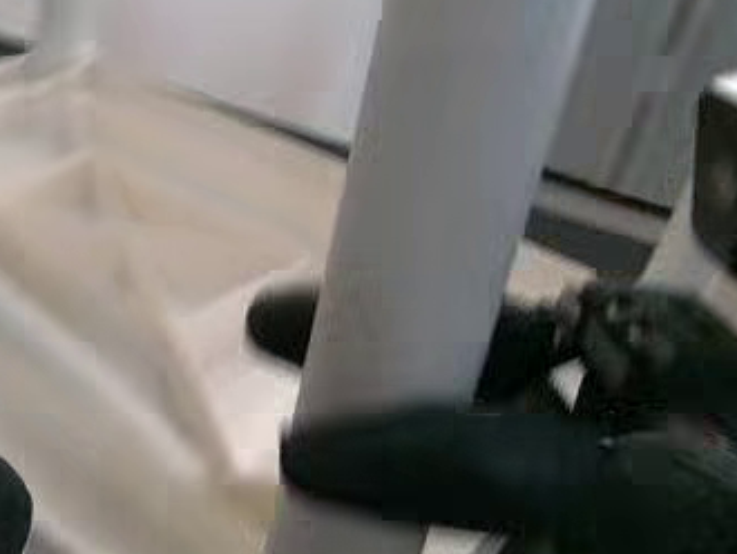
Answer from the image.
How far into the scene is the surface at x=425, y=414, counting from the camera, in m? Seen from the camera, the surface at x=425, y=414 lies at a depth of 0.182 m.
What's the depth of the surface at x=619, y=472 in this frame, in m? Measured from the camera, the surface at x=619, y=472 is 0.095 m away.
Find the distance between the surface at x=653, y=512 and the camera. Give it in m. Along the camera's viewing axis, the surface at x=653, y=512 is 0.088 m out.
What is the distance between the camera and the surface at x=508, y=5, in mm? In camera coordinates, the surface at x=508, y=5 has a depth of 155 mm.
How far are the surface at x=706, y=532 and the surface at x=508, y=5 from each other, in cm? As the crow flies, the surface at x=706, y=532 to the surface at x=508, y=5 is 9.9 cm.
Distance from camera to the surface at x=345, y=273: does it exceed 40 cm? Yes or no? No
